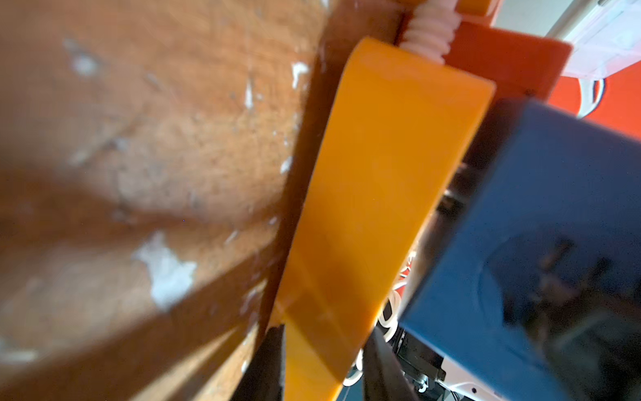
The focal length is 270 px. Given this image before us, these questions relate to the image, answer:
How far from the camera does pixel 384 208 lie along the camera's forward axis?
0.073 metres

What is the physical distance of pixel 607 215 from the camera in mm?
66

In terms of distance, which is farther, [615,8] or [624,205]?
[615,8]

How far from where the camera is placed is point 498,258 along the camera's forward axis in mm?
77

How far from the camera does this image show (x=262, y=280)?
8.7 centimetres

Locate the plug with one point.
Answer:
(399,151)

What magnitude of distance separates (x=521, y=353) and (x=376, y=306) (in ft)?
0.140

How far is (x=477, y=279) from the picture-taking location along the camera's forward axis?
3.14 inches

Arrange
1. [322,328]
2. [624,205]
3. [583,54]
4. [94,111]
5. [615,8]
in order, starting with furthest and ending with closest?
[583,54] → [615,8] → [322,328] → [624,205] → [94,111]

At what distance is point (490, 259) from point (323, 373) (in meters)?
0.064

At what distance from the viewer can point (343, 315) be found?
0.087 m

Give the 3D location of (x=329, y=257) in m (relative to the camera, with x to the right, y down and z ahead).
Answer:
(0.003, 0.016, 0.084)

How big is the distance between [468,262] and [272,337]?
6.3 cm

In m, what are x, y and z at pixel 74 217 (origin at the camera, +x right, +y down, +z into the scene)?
(-0.030, 0.002, 0.033)

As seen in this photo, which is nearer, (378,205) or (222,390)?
(378,205)

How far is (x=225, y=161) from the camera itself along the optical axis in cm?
5.0

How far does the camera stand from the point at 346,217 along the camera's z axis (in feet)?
0.257

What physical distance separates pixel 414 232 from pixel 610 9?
0.386 m
